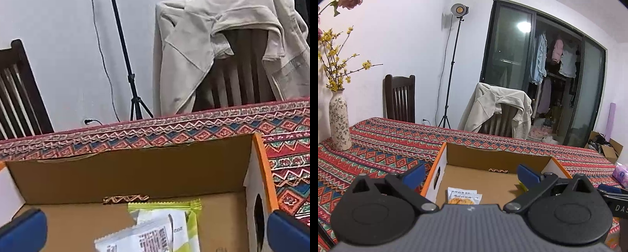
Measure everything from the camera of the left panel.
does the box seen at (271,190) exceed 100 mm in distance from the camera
Yep.
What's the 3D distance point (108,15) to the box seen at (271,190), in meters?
Approximately 1.721 m.
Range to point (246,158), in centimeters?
Approximately 36.1 cm.
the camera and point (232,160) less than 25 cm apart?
Nope.
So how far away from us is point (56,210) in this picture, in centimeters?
Approximately 42.0 cm.
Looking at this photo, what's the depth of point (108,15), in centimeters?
Approximately 179.4 cm.
